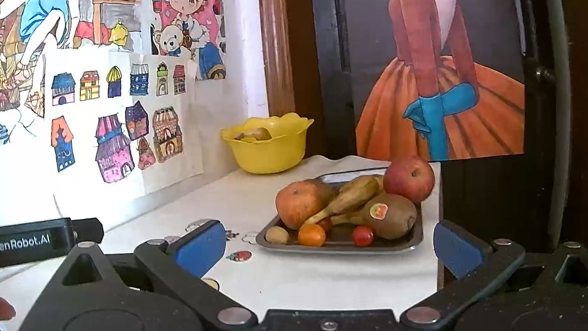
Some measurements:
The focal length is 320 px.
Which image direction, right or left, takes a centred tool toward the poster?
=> right
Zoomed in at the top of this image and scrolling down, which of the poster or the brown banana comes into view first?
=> the poster
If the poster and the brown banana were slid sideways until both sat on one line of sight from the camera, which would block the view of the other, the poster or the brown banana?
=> the brown banana
